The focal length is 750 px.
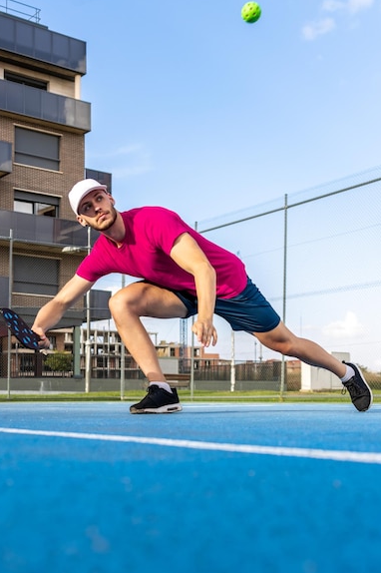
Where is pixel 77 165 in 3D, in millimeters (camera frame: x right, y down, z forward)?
(-4251, -4551, 28061)

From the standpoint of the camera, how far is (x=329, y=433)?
2907 mm

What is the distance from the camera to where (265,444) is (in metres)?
2.36

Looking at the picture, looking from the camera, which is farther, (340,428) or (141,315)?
(141,315)

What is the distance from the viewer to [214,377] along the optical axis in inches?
1000

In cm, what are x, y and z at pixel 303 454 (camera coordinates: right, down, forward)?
(31, 46, 205)

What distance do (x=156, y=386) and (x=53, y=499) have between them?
138 inches

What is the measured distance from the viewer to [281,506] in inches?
49.5

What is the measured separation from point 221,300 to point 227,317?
0.23 m

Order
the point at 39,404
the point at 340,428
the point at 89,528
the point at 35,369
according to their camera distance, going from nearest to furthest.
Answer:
the point at 89,528 → the point at 340,428 → the point at 39,404 → the point at 35,369

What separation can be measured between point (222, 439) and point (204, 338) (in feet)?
3.06

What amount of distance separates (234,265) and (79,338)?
21.7 m

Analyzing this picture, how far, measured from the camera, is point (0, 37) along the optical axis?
26.1m

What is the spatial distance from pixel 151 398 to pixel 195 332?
136 cm

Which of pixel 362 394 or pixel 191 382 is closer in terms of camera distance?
pixel 362 394

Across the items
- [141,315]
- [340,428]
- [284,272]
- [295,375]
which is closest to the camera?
[340,428]

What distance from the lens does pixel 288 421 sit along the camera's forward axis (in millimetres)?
3973

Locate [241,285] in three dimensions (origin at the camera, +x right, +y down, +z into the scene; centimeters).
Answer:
(33, -1, 484)

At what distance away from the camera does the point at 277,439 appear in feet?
8.39

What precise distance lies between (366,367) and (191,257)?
804 cm

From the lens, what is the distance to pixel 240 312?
195 inches

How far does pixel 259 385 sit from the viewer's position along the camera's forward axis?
20.8 metres
